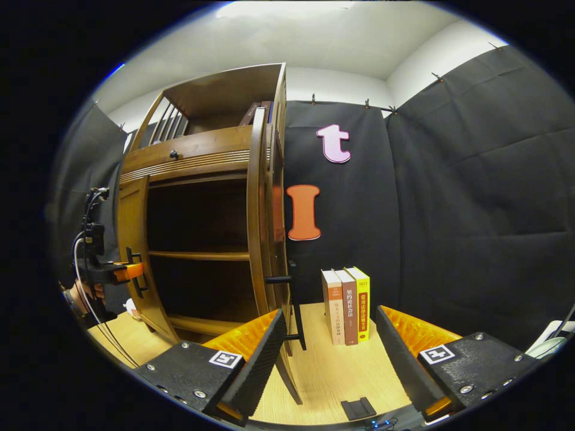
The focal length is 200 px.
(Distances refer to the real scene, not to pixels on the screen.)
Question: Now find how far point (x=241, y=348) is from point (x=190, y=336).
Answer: Measured point to point, point (x=190, y=336) and point (x=241, y=348) are 72.4 centimeters apart.

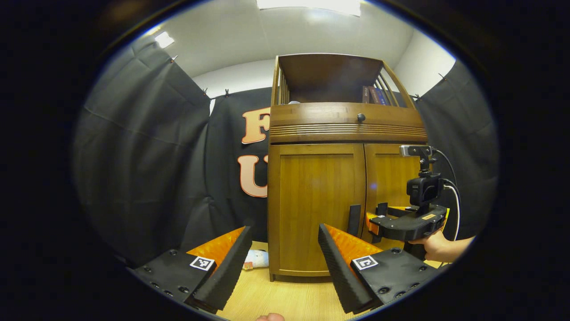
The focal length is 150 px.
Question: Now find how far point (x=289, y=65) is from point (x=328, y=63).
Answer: Measured point to point, point (x=328, y=63) and point (x=289, y=65) are 22.0 centimeters apart.

